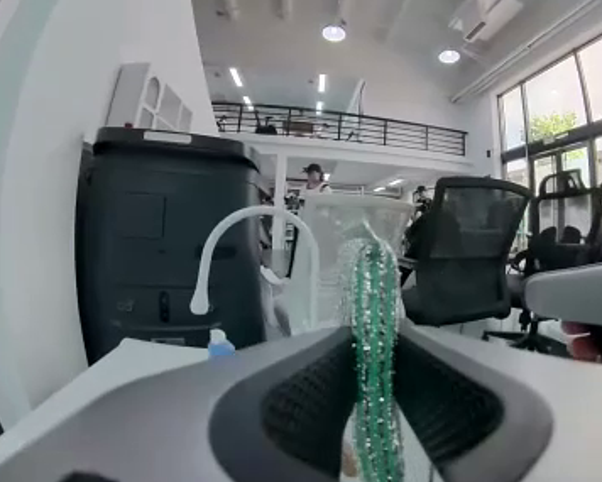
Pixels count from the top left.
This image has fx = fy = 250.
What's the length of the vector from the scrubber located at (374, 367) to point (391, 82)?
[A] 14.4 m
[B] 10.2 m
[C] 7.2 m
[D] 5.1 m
C

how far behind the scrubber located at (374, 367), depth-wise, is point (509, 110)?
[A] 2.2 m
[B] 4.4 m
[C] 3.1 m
B

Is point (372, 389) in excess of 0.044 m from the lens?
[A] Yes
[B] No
A

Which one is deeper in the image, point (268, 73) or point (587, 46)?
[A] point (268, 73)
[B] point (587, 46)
A

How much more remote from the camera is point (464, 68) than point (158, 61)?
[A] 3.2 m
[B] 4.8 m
A

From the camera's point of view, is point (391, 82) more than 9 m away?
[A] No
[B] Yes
A

